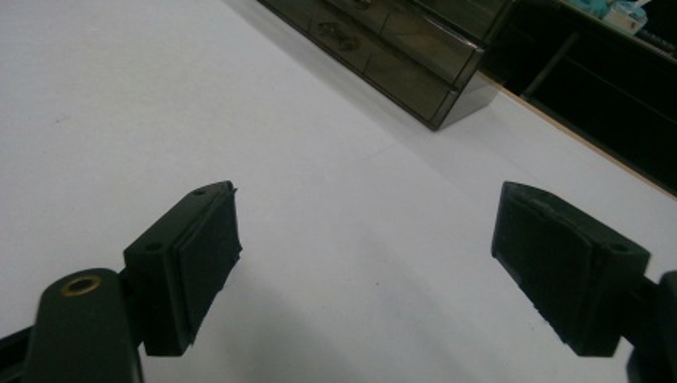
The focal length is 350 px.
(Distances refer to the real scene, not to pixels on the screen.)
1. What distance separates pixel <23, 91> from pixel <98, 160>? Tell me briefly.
Roughly 5.5cm in a straight line.
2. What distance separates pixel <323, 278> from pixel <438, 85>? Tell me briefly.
Roughly 18.0cm in a straight line.
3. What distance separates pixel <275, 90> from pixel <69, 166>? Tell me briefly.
Roughly 13.0cm in a straight line.
